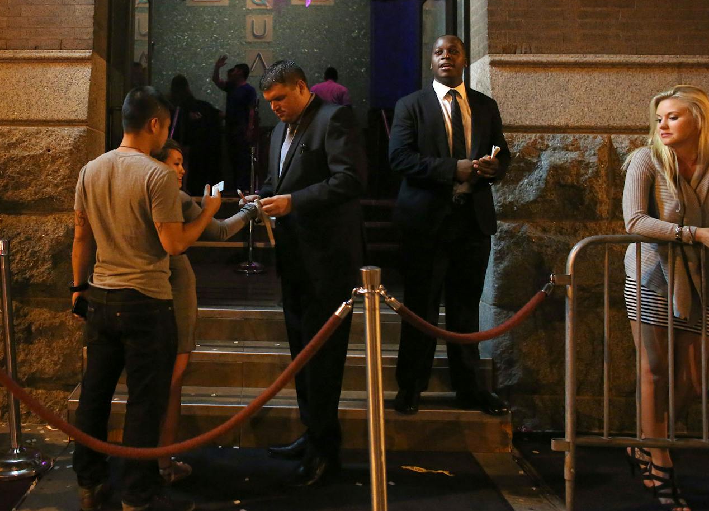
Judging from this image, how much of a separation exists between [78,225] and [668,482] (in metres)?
3.16

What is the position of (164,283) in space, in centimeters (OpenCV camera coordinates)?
(-87, 13, 346)

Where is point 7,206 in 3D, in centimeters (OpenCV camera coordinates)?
(-231, -32, 499)

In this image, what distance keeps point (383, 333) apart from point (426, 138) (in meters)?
1.54

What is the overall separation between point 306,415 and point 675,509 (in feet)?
6.31

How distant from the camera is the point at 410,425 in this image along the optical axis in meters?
4.60

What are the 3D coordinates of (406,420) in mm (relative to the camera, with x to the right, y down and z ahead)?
(316, 1007, 4593)

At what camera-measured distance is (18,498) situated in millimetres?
3804

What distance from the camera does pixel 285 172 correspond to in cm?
399

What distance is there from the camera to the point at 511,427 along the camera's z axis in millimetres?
4641

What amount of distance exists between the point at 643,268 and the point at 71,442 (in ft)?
11.6

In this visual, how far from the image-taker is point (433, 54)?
4620 mm

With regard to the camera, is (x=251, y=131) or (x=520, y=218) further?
(x=251, y=131)

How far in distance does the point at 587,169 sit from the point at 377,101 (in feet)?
21.2

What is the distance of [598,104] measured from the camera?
504 centimetres

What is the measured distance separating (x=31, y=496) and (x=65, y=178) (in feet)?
6.86

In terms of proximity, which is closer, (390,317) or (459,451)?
(459,451)

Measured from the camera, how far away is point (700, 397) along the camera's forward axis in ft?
15.9

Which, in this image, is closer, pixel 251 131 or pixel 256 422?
pixel 256 422

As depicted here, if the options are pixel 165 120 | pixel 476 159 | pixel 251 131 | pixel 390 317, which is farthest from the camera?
pixel 251 131

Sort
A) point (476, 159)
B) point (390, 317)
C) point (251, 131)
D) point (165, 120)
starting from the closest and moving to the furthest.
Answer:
1. point (165, 120)
2. point (476, 159)
3. point (390, 317)
4. point (251, 131)

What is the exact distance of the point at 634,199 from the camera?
12.3 ft

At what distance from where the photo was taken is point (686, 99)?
3684 millimetres
